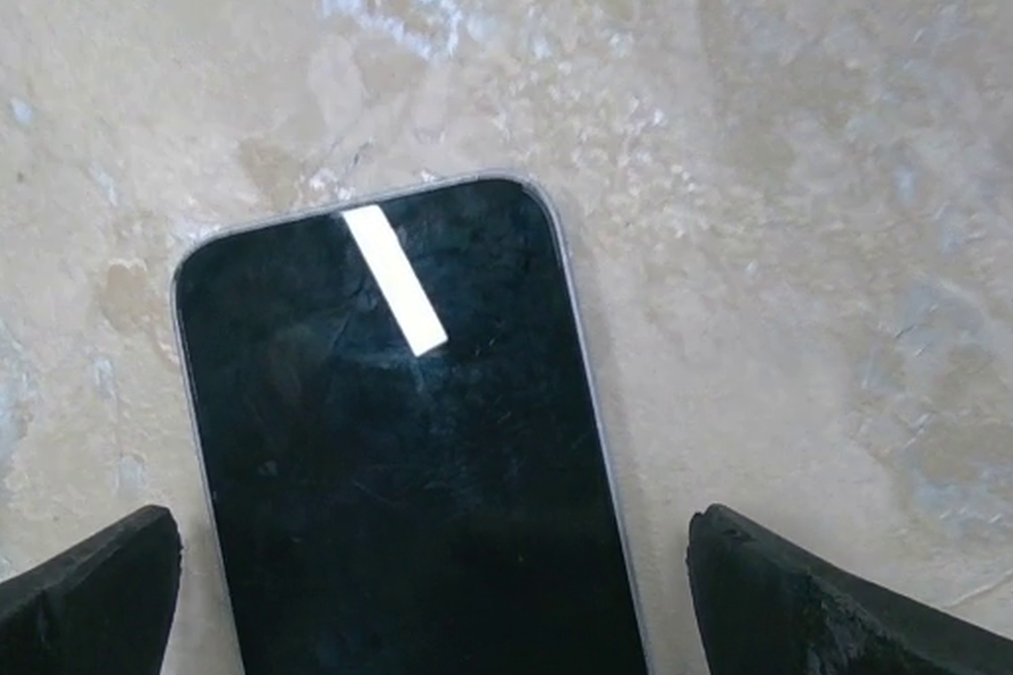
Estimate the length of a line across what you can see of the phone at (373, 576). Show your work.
Real size ≈ 6.9 cm
Endpoints: (231, 605), (618, 528)
Apparent size = √((618 − 231)² + (605 − 528)²) = 395 px
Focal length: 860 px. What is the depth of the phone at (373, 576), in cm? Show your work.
Distance = focal length × real size ÷ apparent size = 860 × 6.9 ÷ 395 = 15.0 cm
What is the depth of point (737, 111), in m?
0.158
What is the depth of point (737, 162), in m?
0.157
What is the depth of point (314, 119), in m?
0.163
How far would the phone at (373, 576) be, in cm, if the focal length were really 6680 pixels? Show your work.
Distance = focal length × real size ÷ apparent size = 6680 × 6.9 ÷ 395 = 116.7 cm
